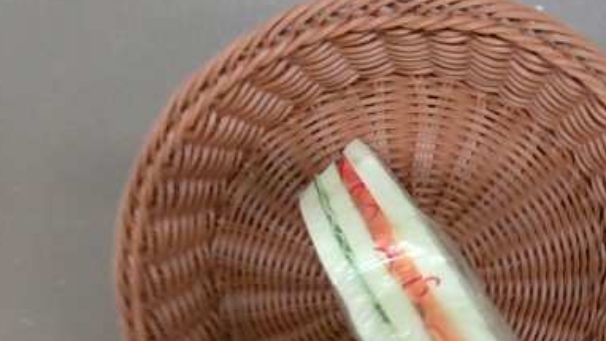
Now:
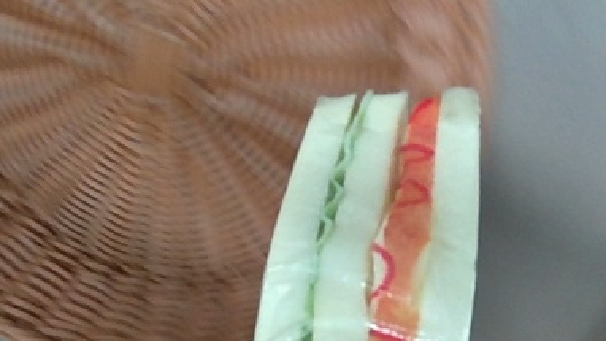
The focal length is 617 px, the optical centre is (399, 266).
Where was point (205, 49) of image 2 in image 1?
hidden
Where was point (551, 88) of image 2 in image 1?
out of view
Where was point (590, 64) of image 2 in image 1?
out of view
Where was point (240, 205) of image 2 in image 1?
out of view
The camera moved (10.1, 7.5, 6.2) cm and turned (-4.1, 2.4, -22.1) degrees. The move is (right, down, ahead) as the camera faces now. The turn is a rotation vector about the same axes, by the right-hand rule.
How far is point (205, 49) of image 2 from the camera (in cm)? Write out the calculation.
Match in image 1: hidden, so can't triangulate
Depth by eye ≈ 27.8 cm
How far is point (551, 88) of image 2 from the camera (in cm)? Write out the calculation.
Match in image 1: out of view, so can't triangulate
Depth by eye ≈ 28.2 cm
